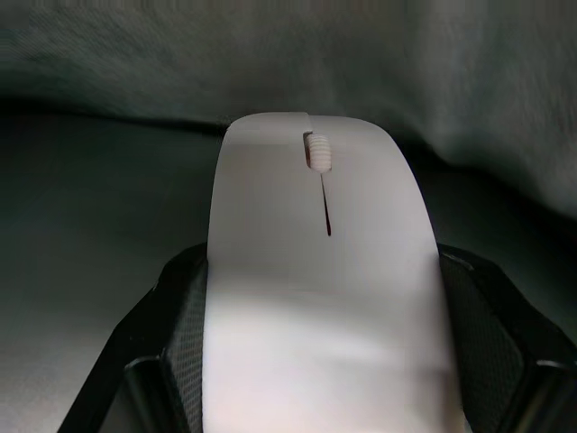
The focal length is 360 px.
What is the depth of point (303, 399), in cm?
7.1
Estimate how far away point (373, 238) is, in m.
0.09
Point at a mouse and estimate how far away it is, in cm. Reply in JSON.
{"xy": [327, 334], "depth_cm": 7.4}
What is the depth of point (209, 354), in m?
0.07
